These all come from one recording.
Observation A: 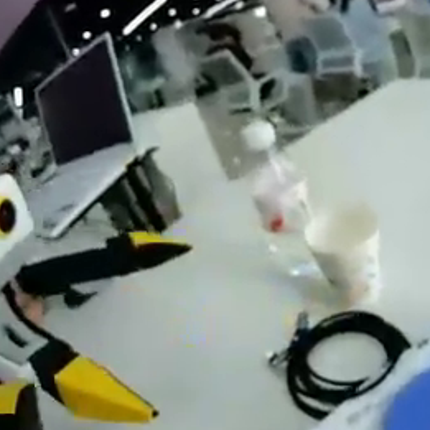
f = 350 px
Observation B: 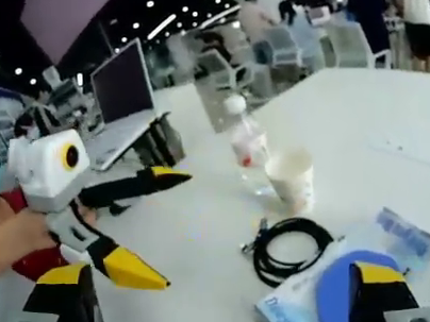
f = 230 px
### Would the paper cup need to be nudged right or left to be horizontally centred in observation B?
Left.

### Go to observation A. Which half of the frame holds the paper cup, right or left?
Right.

